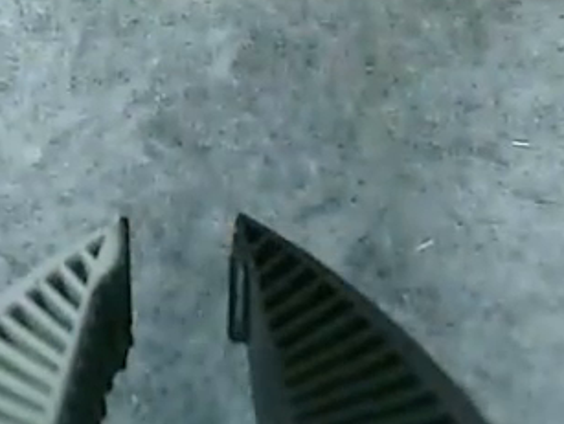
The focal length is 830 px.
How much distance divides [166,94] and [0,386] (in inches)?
3.36

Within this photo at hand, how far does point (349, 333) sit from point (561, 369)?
0.073m

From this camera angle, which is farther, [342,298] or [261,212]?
[261,212]

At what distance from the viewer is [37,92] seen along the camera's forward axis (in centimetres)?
16.6

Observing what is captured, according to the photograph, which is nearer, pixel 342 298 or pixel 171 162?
pixel 342 298

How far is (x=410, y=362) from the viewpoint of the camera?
0.102 metres

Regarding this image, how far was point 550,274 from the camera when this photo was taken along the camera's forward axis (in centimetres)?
17.0

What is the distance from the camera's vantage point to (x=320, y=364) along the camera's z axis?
0.103m

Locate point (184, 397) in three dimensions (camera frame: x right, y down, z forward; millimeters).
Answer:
(-18, 34, 155)

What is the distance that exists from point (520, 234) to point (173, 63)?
78 mm

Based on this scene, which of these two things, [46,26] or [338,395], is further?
[46,26]

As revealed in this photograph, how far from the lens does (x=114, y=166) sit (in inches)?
6.43

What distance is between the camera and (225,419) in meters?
0.155

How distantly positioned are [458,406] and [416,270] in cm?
7.2

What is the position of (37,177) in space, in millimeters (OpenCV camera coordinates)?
(-48, -7, 161)

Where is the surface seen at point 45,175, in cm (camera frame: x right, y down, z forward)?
(-4.7, -0.7, 16.2)

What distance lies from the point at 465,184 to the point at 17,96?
9.3 cm

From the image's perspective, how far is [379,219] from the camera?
0.167 meters

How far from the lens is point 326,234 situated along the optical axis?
0.541 ft

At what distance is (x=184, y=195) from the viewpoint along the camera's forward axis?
0.163m
